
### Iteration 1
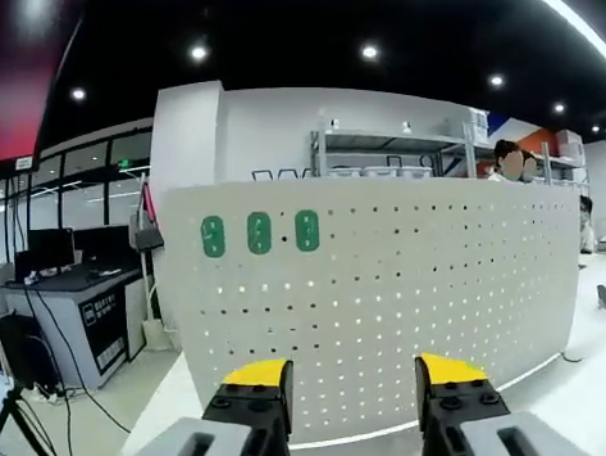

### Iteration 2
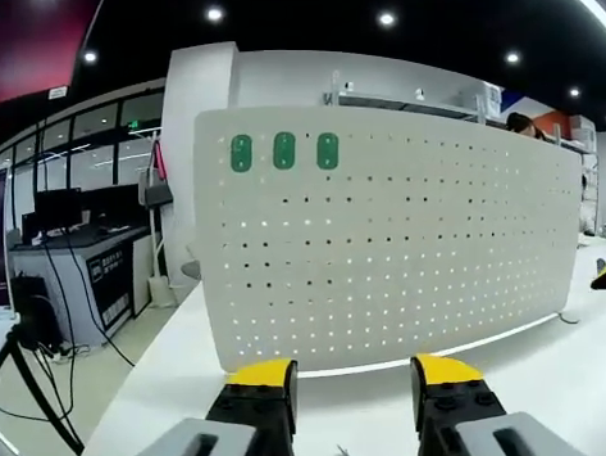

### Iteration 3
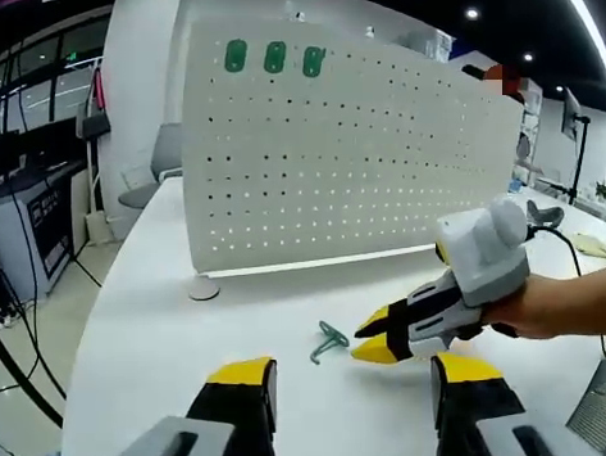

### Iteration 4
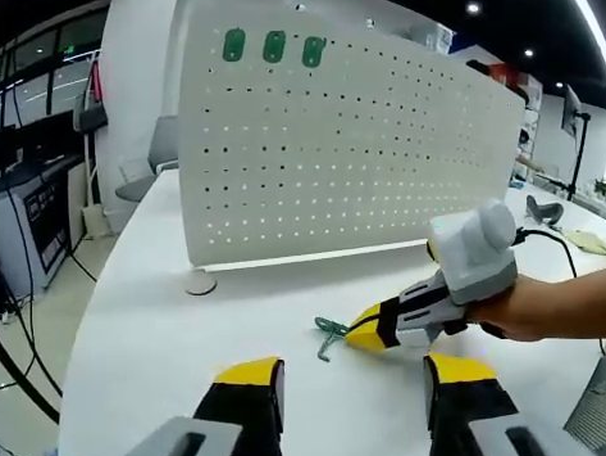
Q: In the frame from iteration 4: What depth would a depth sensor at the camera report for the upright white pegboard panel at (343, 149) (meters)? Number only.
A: 0.38
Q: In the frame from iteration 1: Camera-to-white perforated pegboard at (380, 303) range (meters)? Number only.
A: 0.30
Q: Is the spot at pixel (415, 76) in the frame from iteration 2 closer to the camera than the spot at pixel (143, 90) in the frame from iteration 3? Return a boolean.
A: False
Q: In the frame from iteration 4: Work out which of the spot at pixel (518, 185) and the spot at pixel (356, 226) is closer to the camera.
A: spot at pixel (356, 226)
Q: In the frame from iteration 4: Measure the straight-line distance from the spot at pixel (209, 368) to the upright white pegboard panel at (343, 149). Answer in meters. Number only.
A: 0.33
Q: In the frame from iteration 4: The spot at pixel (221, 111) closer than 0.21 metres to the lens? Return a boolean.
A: False
